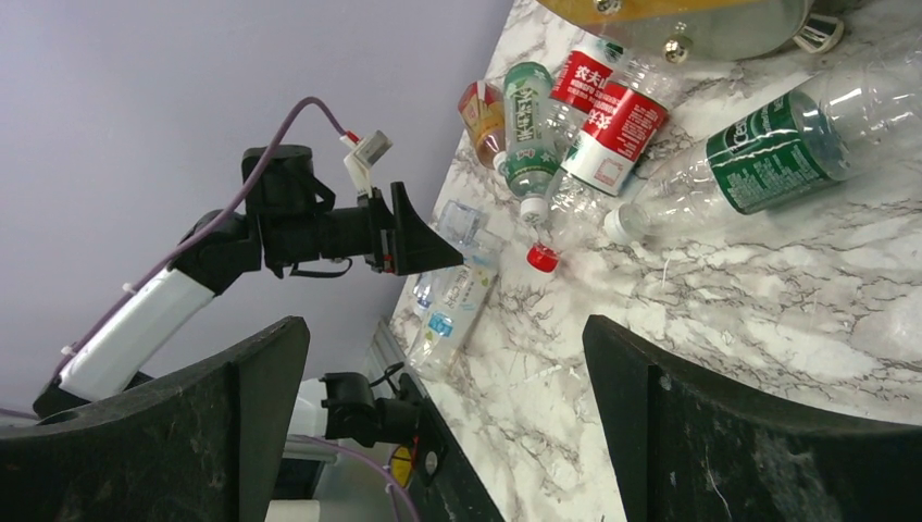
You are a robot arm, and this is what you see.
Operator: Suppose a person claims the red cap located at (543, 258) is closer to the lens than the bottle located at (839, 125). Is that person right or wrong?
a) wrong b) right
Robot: a)
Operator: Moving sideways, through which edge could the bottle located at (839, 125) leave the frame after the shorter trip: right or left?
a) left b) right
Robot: b)
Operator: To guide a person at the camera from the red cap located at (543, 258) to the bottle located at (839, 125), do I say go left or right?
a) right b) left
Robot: a)
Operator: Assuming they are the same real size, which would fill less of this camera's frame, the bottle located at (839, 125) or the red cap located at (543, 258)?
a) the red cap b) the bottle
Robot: a)
